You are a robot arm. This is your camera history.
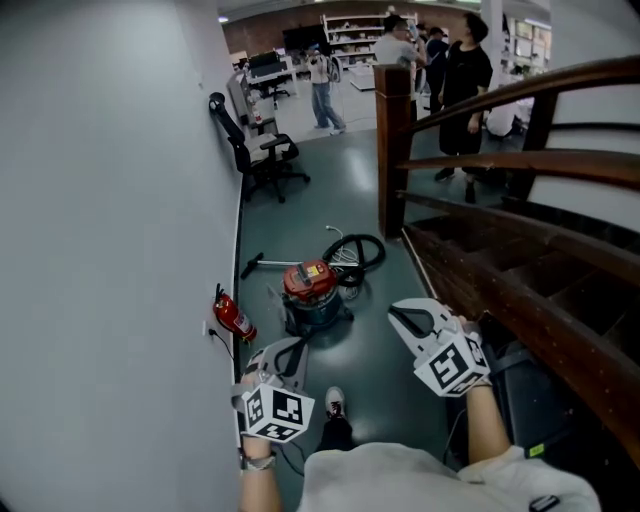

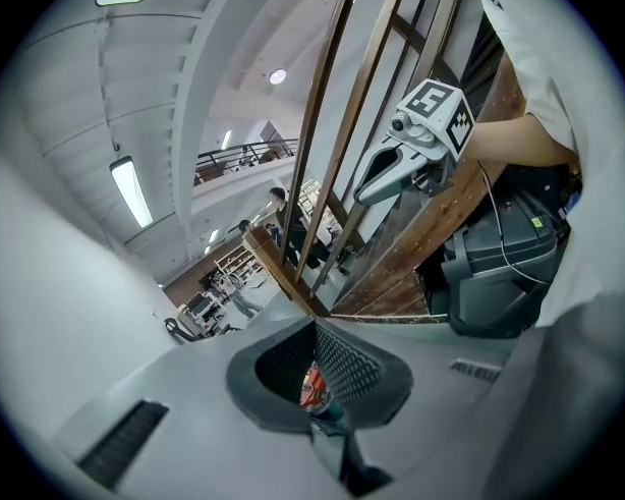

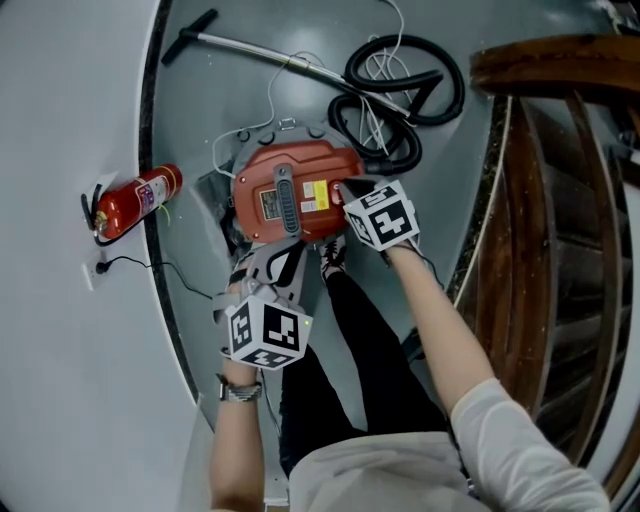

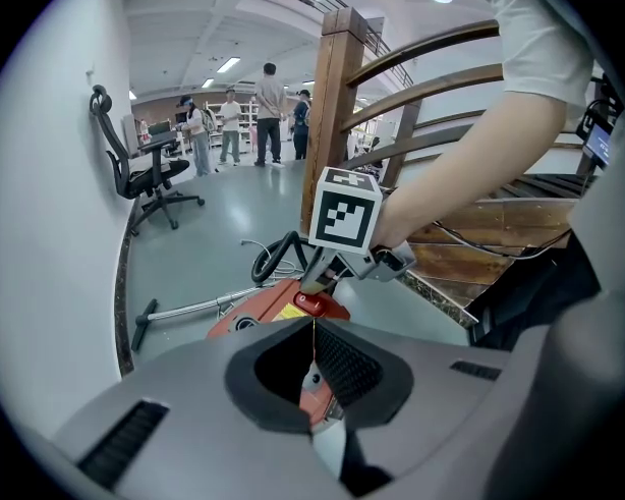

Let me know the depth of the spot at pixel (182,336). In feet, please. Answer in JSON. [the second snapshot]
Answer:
{"estimate_ft": 4.2}
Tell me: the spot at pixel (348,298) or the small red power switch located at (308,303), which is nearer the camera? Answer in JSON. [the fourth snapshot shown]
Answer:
{"estimate": "small red power switch located at (308,303)"}
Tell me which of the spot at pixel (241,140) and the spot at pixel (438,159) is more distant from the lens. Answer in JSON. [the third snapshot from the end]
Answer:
{"estimate": "spot at pixel (241,140)"}
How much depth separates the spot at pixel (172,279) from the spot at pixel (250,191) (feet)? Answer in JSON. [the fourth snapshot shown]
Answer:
{"estimate_ft": 2.8}
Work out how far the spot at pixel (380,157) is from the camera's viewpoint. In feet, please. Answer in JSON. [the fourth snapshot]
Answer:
{"estimate_ft": 1.8}
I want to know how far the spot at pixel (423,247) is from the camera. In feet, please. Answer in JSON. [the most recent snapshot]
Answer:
{"estimate_ft": 2.2}
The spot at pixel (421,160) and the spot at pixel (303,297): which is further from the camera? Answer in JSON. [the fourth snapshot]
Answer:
{"estimate": "spot at pixel (421,160)"}
